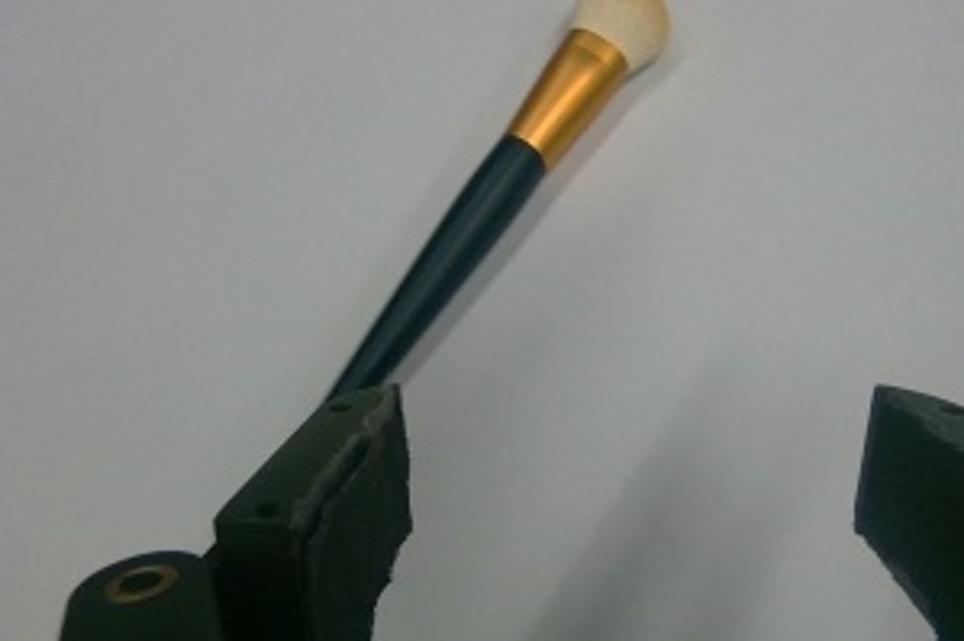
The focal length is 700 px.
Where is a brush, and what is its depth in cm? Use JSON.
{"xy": [523, 153], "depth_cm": 20.4}
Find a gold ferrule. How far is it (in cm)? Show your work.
Position in the image: (585, 72)
Endpoints: (540, 79), (595, 119)
Size in the image = sqrt((595 - 540)**2 + (119 - 79)**2) = 68 px
Actual size ~ 2.0 cm
Distance from the camera = focal length * actual size / size in the image = 700 * 2.0 / 68 = 20.6 cm
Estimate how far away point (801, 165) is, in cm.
21.3
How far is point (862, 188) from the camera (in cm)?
20.9
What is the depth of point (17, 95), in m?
0.238
